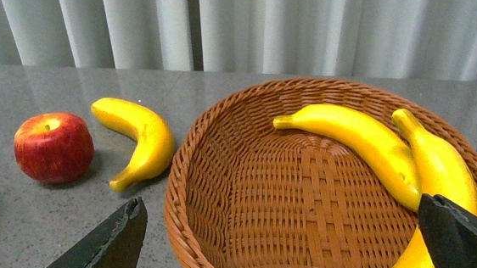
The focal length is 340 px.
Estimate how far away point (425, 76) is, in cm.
63.2
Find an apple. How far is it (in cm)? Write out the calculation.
Location: (53, 142)
Edges: (49, 113), (58, 182)
Span in the image = √((58 − 49)² + (182 − 113)²) = 70 px
Physical span ≈ 7.2 cm
Distance = focal length × physical span ÷ span in the image = 340 × 7.2 ÷ 70 = 35.0 cm
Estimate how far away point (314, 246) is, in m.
0.271
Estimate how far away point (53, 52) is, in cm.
65.6
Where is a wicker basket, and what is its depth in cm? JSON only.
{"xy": [287, 230], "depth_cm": 28.5}
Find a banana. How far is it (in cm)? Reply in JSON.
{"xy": [128, 118], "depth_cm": 39.9}
